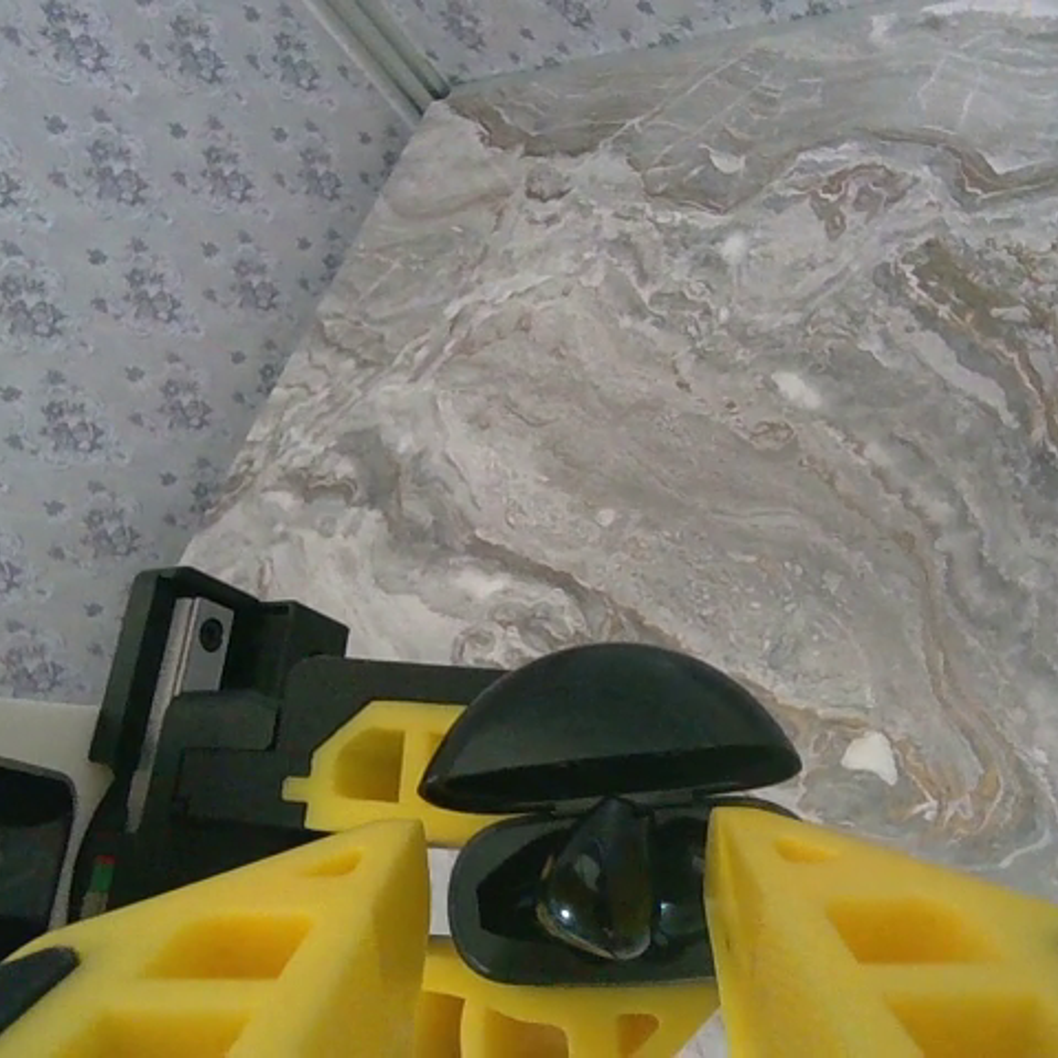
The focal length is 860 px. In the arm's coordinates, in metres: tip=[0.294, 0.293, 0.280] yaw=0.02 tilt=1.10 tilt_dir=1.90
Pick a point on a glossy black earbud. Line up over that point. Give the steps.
Glossy black earbud: pixel (600, 884)
Where the gripper would land: (577, 859)
Error right in the picture ≈ 0.002 m
Error up in the picture ≈ -0.003 m
Picture right, in the arm's axes = (cos(yaw), sin(yaw)) = (cos(0.02), sin(0.02)) = (1.000, 0.020)
Picture up, in the arm's axes = (-sin(yaw), cos(yaw)) = (-0.020, 1.000)
Move = error right × picture right + error up × picture up = 0.002 × (1.000, 0.020) + (-0.003) × (-0.020, 1.000) = (0.002, -0.003) m
Target = tip + move = (0.294, 0.293) + (0.002, -0.003) = (0.296, 0.290) m
Distance to move = √(0.002² + (-0.003)²) = 0.004 m
Lined up to begin with (within 0.02 m)? 0.004 < 0.02, so yes
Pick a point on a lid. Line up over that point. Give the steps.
Lid: pixel (611, 724)
Where the gripper would land: (577, 859)
Error right in the picture ≈ 0.005 m
Error up in the picture ≈ 0.014 m
Picture right, in the arm's axes = (cos(yaw), sin(yaw)) = (cos(0.02), sin(0.02)) = (1.000, 0.020)
Picture up, in the arm's axes = (-sin(yaw), cos(yaw)) = (-0.020, 1.000)
Move = error right × picture right + error up × picture up = 0.005 × (1.000, 0.020) + 0.014 × (-0.020, 1.000) = (0.005, 0.014) m
Target = tip + move = (0.294, 0.293) + (0.005, 0.014) = (0.299, 0.307) m
Distance to move = √(0.005² + 0.014²) = 0.015 m
Lined up to begin with (within 0.02 m)? 0.015 < 0.02, so yes
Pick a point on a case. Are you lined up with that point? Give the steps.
Case: pixel (514, 937)
Where the gripper would land: (577, 859)
Error right in the picture ≈ -0.018 m
Error up in the picture ≈ -0.005 m
Picture right, in the arm's axes = (cos(yaw), sin(yaw)) = (cos(0.02), sin(0.02)) = (1.000, 0.020)
Picture up, in the arm's axes = (-sin(yaw), cos(yaw)) = (-0.020, 1.000)
Move = error right × picture right + error up × picture up = -0.018 × (1.000, 0.020) + (-0.005) × (-0.020, 1.000) = (-0.018, -0.005) m
Target = tip + move = (0.294, 0.293) + (-0.018, -0.005) = (0.276, 0.288) m
Distance to move = √((-0.018)² + (-0.005)²) = 0.019 m
Lined up (within 0.02 m)? 0.019 < 0.02, so yes
